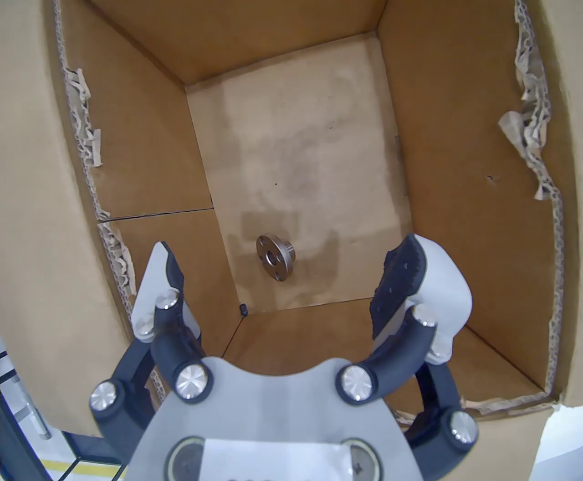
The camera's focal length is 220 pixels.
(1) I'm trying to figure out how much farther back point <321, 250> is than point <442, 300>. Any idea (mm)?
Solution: 186
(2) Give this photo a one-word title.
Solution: Gripper
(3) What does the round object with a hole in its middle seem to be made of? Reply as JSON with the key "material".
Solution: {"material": "metal"}
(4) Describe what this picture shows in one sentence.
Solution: A two-fingered robot gripper is held over an open cardboard box with a single round metal part lying at the bottom.
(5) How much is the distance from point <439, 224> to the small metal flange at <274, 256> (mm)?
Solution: 161
